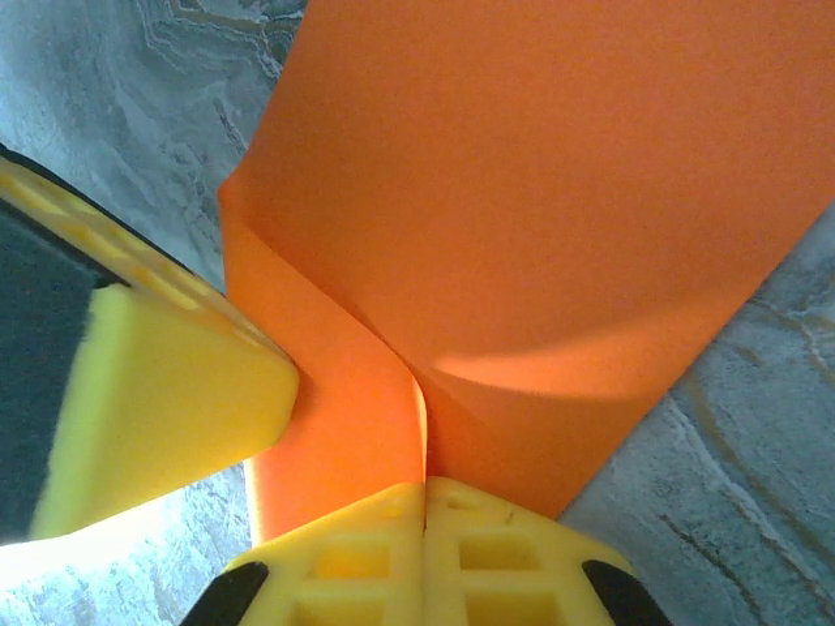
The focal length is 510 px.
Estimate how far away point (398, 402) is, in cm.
9.7
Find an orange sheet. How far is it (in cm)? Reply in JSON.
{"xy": [543, 192], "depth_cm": 8.3}
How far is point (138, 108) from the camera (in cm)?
13.6
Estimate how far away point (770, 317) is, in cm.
6.9
